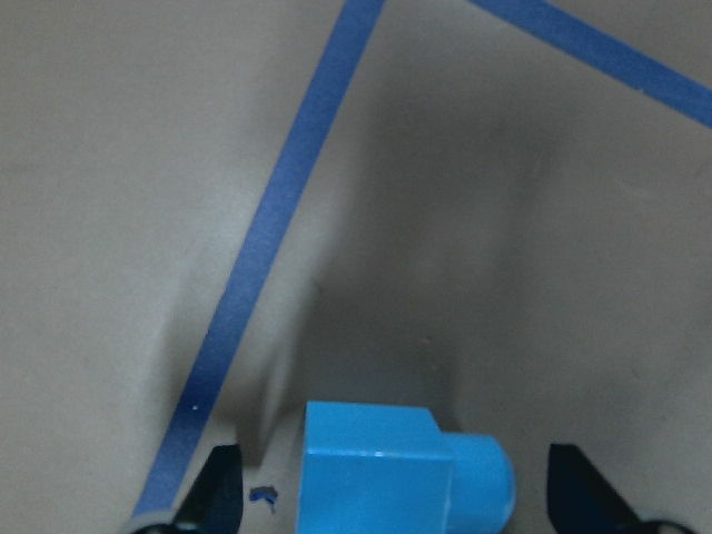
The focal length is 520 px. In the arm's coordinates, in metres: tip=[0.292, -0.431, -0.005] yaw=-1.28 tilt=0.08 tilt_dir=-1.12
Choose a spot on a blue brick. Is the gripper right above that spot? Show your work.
Blue brick: pixel (384, 472)
Going straight down, the gripper lands at: (399, 454)
Error right in the image ~ -0.008 m
Error up in the image ~ 0.011 m (measured in the arm's xy plane; from this camera angle, the point appears below the landing spot)
Image right, in the arm's axes = (cos(yaw), sin(yaw)) = (cos(-1.28), sin(-1.28)) = (0.287, -0.958)
Image up, in the arm's axes = (-sin(yaw), cos(yaw)) = (0.958, 0.287)
Move = error right * image right + error up * image up = -0.008 * (0.287, -0.958) + 0.011 * (0.958, 0.287) = (0.008, 0.011) m
Goal = tip + move = (0.292, -0.431) + (0.008, 0.011) = (0.300, -0.420) m
Distance to move = sqrt(0.008**2 + 0.011**2) = 0.014 m
Lined up (within 0.02 m)? 0.014 < 0.02, so yes
